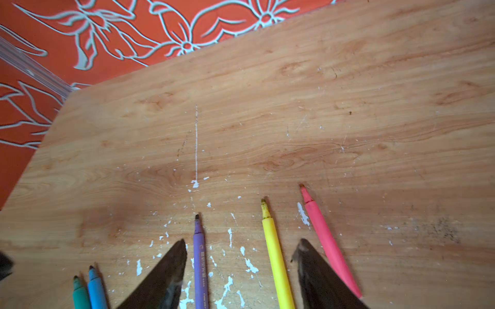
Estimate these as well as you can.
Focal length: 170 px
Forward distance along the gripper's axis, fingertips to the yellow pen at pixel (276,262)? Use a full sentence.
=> To be level with the yellow pen at pixel (276,262), the gripper must still advance 0.062 m.
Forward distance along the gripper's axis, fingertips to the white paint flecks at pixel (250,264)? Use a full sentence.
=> To be level with the white paint flecks at pixel (250,264), the gripper must still advance 0.072 m.
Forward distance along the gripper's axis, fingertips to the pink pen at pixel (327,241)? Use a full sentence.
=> To be level with the pink pen at pixel (327,241), the gripper must still advance 0.067 m.
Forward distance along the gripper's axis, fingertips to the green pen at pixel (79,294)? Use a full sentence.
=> To be level with the green pen at pixel (79,294), the gripper must still advance 0.082 m.
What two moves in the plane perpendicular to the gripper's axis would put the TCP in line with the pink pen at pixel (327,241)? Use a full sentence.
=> In the gripper frame, pointing the fingers straight at the pink pen at pixel (327,241) calls for a shift of 0.098 m right and 0.086 m down.
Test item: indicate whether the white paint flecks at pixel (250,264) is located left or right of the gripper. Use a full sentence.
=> To grasp the white paint flecks at pixel (250,264), the jaws have to slide right.
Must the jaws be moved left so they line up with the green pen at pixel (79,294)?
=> yes
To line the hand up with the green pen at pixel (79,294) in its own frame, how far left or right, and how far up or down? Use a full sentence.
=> The sideways and vertical offset from the gripper's axis to the green pen at pixel (79,294) is 0.245 m left and 0.215 m down.
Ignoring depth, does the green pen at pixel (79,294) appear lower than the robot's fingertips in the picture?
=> Yes.
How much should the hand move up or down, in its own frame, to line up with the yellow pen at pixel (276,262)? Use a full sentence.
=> The TCP, moving up or down in the end effector's frame to center on the yellow pen at pixel (276,262), needs to go 0.112 m down.
